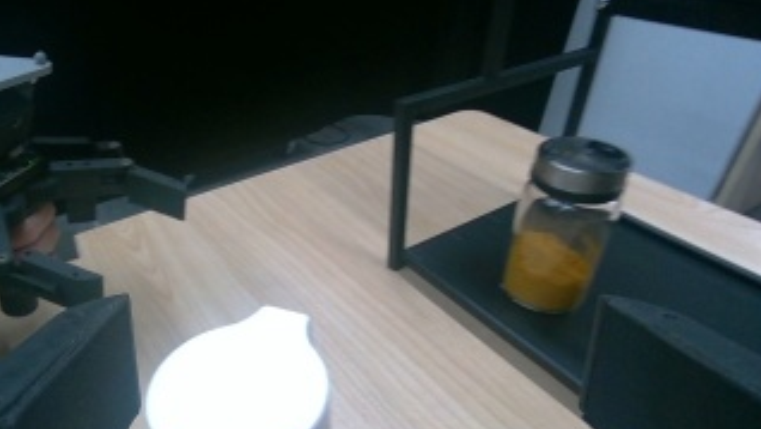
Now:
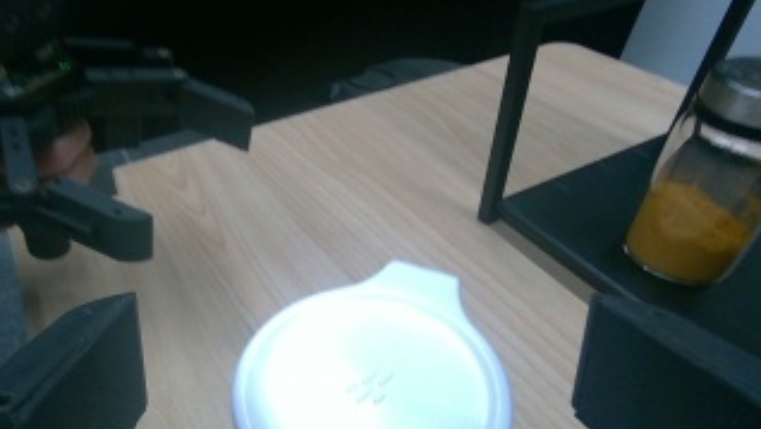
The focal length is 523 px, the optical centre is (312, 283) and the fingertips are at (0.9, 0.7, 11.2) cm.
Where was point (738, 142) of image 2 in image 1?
[564, 203]
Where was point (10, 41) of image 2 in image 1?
out of view
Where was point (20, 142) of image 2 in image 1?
out of view
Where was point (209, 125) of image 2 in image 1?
[151, 201]
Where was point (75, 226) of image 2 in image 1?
[43, 287]
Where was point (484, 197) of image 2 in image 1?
[390, 249]
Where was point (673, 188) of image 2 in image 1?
[528, 237]
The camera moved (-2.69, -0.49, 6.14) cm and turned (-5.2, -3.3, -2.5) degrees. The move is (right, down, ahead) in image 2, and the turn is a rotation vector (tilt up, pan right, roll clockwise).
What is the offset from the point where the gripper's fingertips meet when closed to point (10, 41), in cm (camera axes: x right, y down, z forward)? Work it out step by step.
Match in image 1: out of view, so can't triangulate
Depth ≈ 21.0 cm
Right of the camera ≈ -12.3 cm
Down from the camera ≈ -9.8 cm
Offset = (right, down, depth) - fingertips = (-12.3, -9.8, 21.0) - (0.9, 0.7, 11.2) = (-13.2, -10.5, 9.8) cm
Would closing now pinch that exact spot? no
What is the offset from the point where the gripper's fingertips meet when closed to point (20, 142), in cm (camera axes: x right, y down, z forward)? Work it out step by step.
Match in image 1: out of view, so can't triangulate
Depth ≈ 20.7 cm
Right of the camera = (x - centre x) × depth / focal length = (20 - 312) × 20.7 / 523 = -11.6 cm
Down from the camera = (y - centre y) × depth / focal length = (142 - 283) × 20.7 / 523 = -5.6 cm
Offset = (right, down, depth) - fingertips = (-11.6, -5.6, 20.7) - (0.9, 0.7, 11.2) = (-12.5, -6.3, 9.5) cm
Would closing now pinch that exact spot? no
